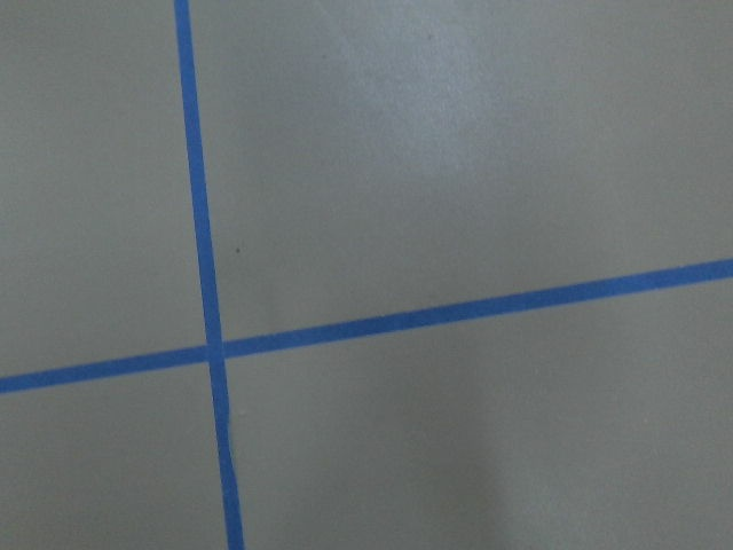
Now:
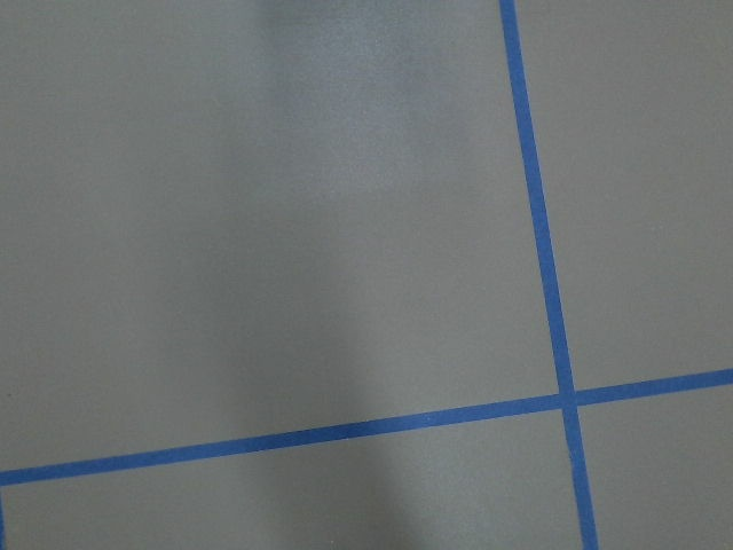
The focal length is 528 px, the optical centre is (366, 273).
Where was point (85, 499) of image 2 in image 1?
[325, 371]
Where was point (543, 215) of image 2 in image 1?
out of view
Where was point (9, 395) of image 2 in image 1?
[237, 253]
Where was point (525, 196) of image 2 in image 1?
out of view
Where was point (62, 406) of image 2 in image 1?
[298, 263]
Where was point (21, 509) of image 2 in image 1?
[247, 385]
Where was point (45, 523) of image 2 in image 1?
[276, 401]
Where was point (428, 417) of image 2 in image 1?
out of view
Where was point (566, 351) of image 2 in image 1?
out of view
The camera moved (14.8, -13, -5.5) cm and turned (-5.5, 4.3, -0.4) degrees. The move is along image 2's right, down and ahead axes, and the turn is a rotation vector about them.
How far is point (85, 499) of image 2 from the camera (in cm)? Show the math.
Match in image 1: (325, 371)
Lens distortion: small
Without the rotation = (325, 371) rotated by (5.5, -4.3, 0.4) degrees = (285, 320)
Parallax in x = 285 − 85 = 200 px
Pixels from centre = 285 − 366 = -81 px
Depth = (focal length × move right − pixels from centre × move ahead) / parallax = (528 × 14.8 − (-81) × (-5.5)) / 200 = (7814.4 − 445.5) / 200 = 7368.9 / 200 = 36.8 cm
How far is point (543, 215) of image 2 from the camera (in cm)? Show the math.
Match in image 1: out of view, so can't triangulate
Depth by eye ≈ 35.7 cm
